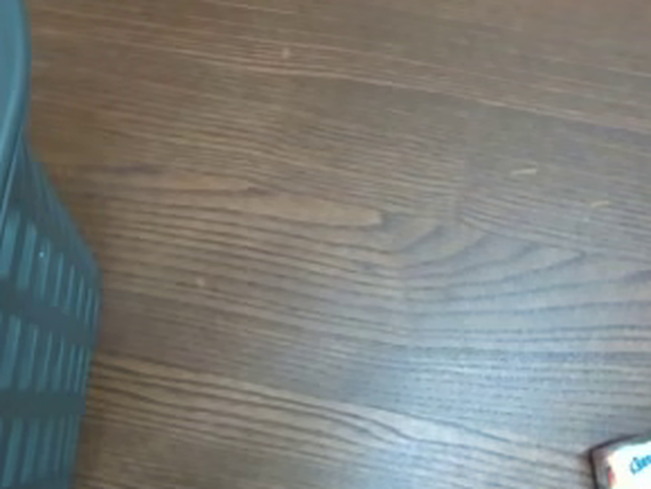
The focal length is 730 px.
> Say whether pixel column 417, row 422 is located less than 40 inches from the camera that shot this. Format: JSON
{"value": true}
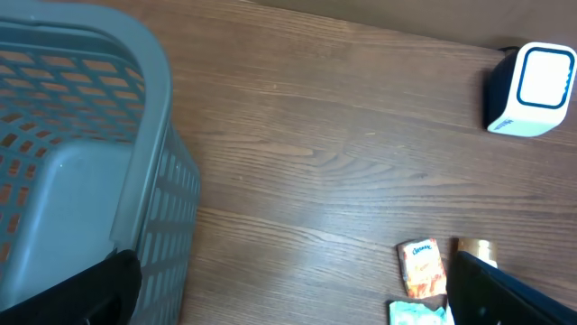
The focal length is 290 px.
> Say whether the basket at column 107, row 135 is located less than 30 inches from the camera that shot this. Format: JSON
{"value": true}
